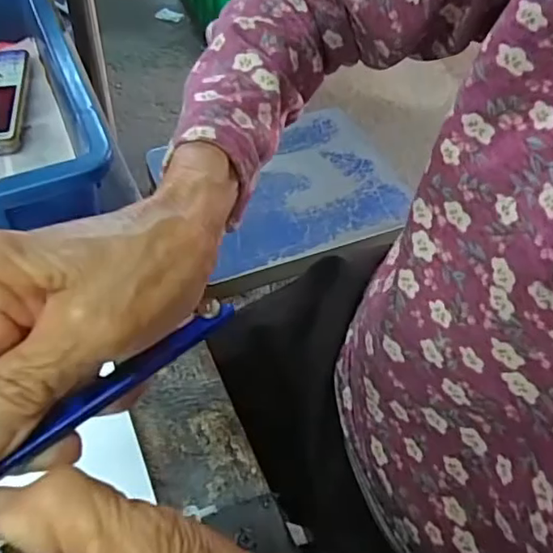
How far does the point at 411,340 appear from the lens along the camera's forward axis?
0.886 ft

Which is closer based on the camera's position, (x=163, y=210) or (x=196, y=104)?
(x=163, y=210)

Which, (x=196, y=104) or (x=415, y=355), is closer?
(x=196, y=104)

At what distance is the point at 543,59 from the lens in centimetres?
19.1

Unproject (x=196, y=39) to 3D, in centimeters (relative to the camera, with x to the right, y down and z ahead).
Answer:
(-30.3, -89.0, 195.1)

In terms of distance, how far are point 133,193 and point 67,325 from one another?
0.26 meters

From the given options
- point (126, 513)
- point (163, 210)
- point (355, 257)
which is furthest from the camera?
point (355, 257)

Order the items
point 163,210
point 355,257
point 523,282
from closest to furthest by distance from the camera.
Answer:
1. point 163,210
2. point 523,282
3. point 355,257

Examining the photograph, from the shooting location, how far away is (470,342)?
0.806 ft

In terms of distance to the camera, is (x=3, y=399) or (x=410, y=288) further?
(x=410, y=288)

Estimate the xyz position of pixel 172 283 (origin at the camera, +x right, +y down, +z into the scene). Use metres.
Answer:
(-0.033, 0.001, 0.173)

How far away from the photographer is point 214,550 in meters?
0.15

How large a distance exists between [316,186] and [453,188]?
0.99m

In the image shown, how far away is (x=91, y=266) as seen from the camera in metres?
0.16

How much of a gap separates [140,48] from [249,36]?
1.83m

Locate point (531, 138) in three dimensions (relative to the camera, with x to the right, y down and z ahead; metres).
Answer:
(0.093, -0.053, 0.207)

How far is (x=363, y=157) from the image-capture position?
1.32 metres

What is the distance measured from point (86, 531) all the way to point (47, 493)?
14 mm

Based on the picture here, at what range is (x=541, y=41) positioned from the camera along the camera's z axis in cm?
18.7

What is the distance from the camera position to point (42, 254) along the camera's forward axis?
16.0cm

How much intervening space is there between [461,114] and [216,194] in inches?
4.18

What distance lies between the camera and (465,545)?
0.29 m

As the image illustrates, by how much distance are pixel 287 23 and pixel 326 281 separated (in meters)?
0.24
